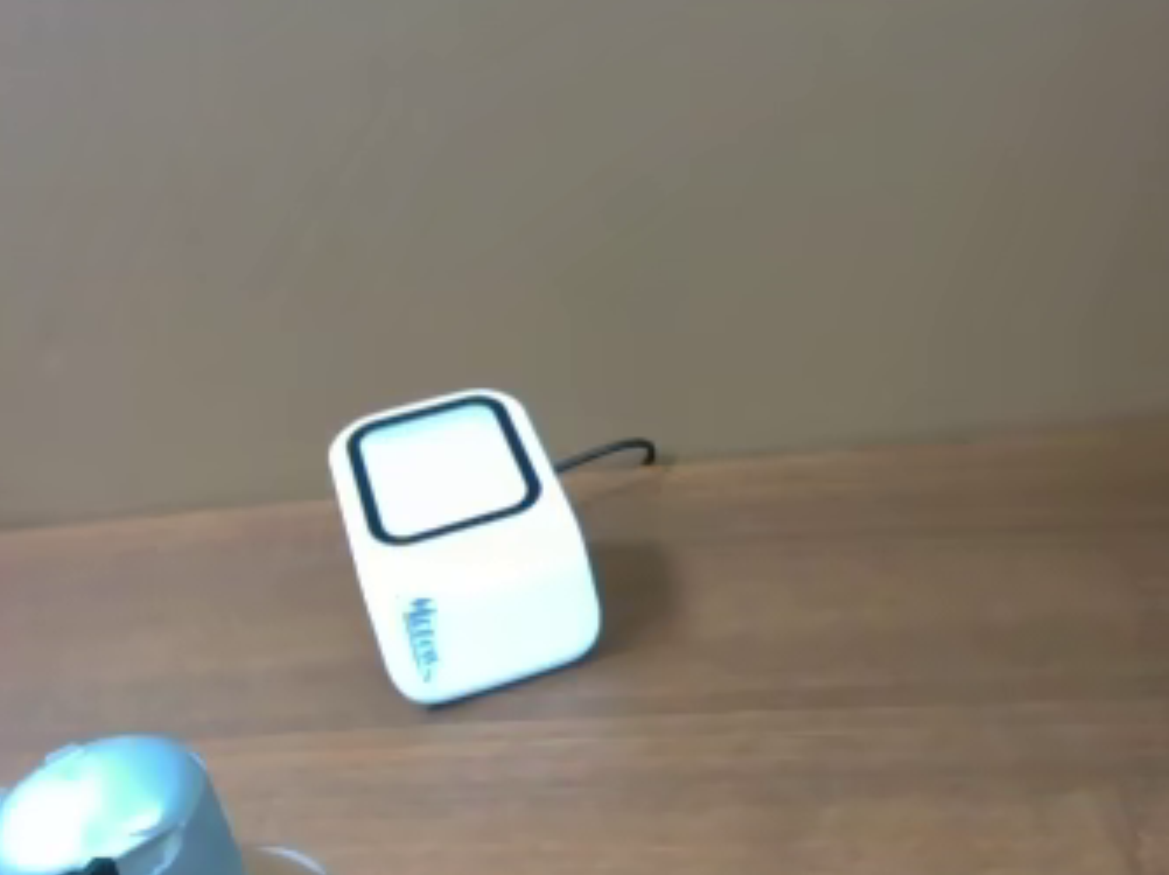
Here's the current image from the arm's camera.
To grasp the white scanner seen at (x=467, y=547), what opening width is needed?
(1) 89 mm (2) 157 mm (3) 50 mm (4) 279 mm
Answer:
(1)
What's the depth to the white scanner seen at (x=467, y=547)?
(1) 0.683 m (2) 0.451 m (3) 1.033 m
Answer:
(2)
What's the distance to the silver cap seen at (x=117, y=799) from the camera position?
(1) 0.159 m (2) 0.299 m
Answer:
(1)
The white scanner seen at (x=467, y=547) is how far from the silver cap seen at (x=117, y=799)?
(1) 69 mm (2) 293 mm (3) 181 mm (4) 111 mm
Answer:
(2)
